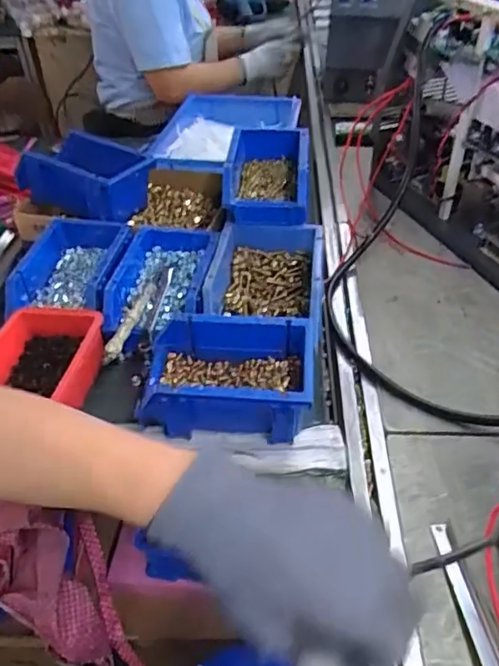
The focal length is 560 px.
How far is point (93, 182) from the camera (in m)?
0.695
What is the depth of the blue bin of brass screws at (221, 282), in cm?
63.0
